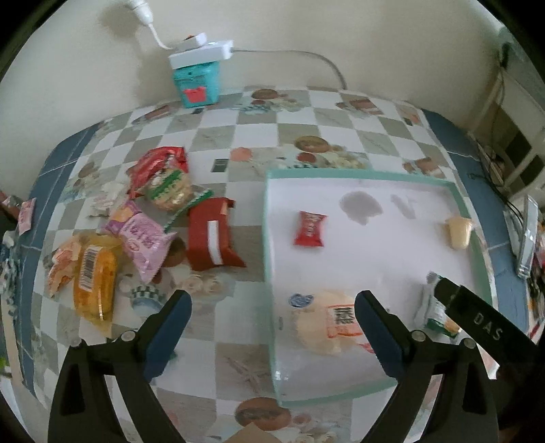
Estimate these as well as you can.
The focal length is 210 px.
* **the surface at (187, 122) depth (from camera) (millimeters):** 311
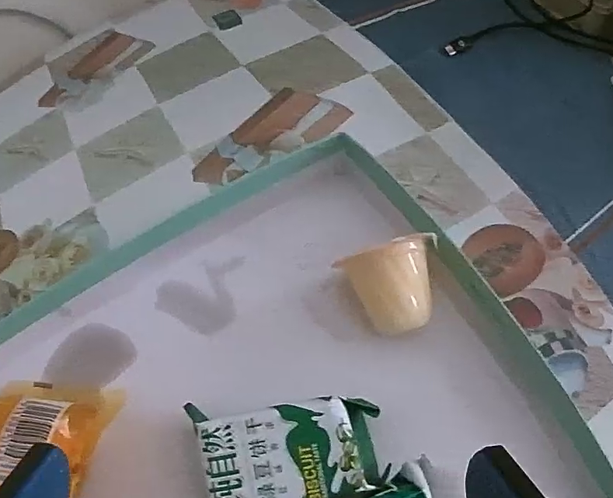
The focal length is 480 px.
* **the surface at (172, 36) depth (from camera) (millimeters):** 350
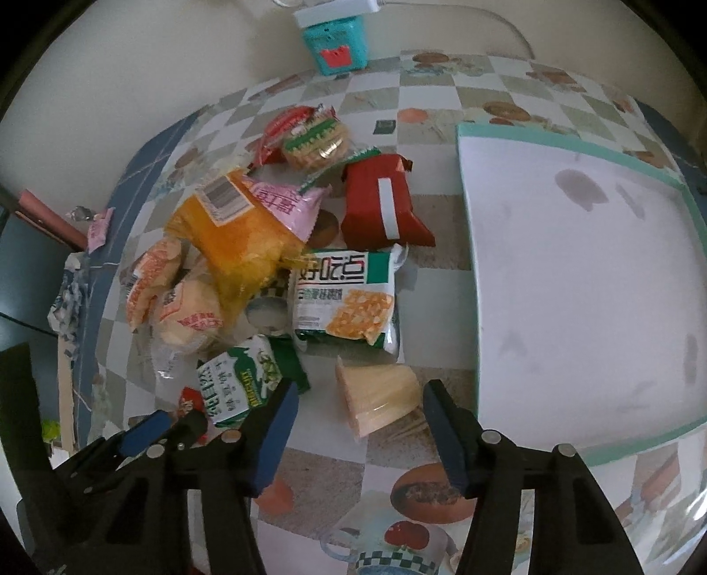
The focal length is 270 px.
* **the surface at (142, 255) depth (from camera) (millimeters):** 256
